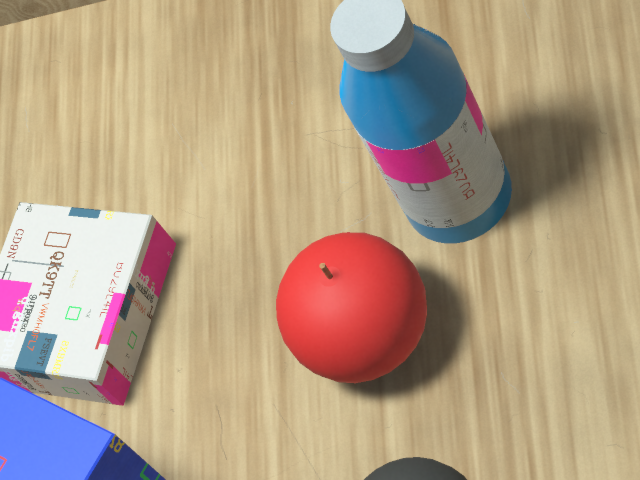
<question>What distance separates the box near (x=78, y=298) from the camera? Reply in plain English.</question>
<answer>Roughly 79.3 centimeters.</answer>
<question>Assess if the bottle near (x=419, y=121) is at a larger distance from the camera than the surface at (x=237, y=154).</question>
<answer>no</answer>
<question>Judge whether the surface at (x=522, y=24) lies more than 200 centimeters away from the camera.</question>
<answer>no</answer>
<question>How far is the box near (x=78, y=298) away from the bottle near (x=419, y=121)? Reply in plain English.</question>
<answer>~19.1 centimeters</answer>
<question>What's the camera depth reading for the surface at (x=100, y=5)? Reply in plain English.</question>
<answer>Estimated at 91.3 centimeters.</answer>
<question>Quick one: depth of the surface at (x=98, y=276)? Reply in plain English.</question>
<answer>Roughly 79.5 centimeters from the viewpoint.</answer>
